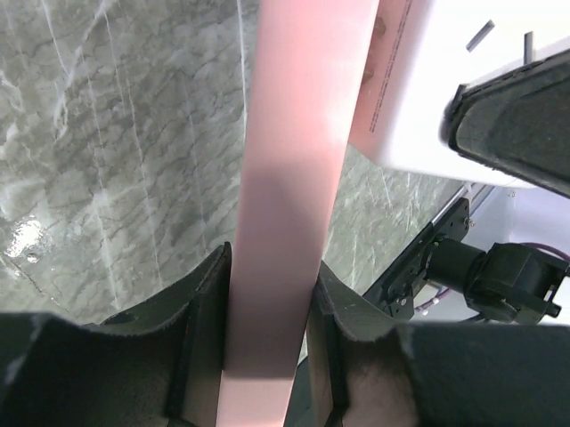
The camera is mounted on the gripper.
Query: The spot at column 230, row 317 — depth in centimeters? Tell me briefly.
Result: About 11.4 centimeters from the camera.
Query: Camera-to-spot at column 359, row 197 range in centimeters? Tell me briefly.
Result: 35.1 centimeters, roughly.
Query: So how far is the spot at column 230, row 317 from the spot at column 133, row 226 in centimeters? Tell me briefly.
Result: Around 12.7 centimeters, point to point.
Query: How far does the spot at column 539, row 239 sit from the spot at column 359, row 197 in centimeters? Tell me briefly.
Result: About 54.2 centimeters, straight-line.
